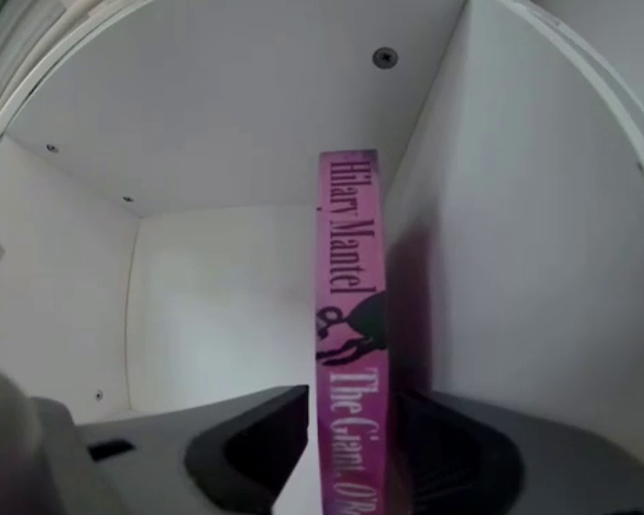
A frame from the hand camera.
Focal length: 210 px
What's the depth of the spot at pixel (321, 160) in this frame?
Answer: about 11.3 cm
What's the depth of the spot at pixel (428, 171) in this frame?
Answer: about 12.6 cm
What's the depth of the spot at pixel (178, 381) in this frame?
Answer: about 22.8 cm
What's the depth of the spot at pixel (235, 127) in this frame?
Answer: about 16.4 cm
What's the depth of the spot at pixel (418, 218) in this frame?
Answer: about 14.2 cm
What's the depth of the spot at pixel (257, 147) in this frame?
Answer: about 18.9 cm
